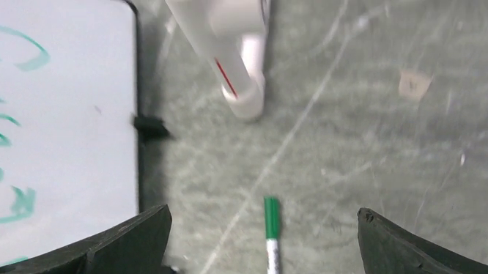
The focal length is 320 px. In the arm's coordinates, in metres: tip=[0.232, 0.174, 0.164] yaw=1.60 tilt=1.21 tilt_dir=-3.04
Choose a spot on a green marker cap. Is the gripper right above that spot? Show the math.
Green marker cap: at (271, 201)
Going straight down, the gripper lands at: (299, 248)
Error right in the picture ≈ -0.025 m
Error up in the picture ≈ 0.044 m
Picture right, in the arm's axes = (cos(yaw), sin(yaw)) = (cos(1.60), sin(1.60)) = (-0.029, 1.000)
Picture up, in the arm's axes = (-sin(yaw), cos(yaw)) = (-1.000, -0.029)
Move = error right · picture right + error up · picture up = -0.025 · (-0.029, 1.000) + 0.044 · (-1.000, -0.029) = (-0.043, -0.026) m
Goal = tip + move = (0.232, 0.174) + (-0.043, -0.026) = (0.189, 0.148) m
Length of the move = √((-0.043)² + (-0.026)²) = 0.050 m
Lined up (within 0.02 m)? 0.050 ≥ 0.02, so no
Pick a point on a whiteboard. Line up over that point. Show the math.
Whiteboard: at (47, 50)
Going straight down, the gripper lands at: (299, 248)
Error right in the picture ≈ -0.237 m
Error up in the picture ≈ 0.186 m
Picture right, in the arm's axes = (cos(yaw), sin(yaw)) = (cos(1.60), sin(1.60)) = (-0.029, 1.000)
Picture up, in the arm's axes = (-sin(yaw), cos(yaw)) = (-1.000, -0.029)
Move = error right · picture right + error up · picture up = -0.237 · (-0.029, 1.000) + 0.186 · (-1.000, -0.029) = (-0.179, -0.242) m
Goal = tip + move = (0.232, 0.174) + (-0.179, -0.242) = (0.053, -0.068) m
Length of the move = √((-0.179)² + (-0.242)²) = 0.301 m
Lined up already (within 0.02 m)? 0.301 ≥ 0.02, so no
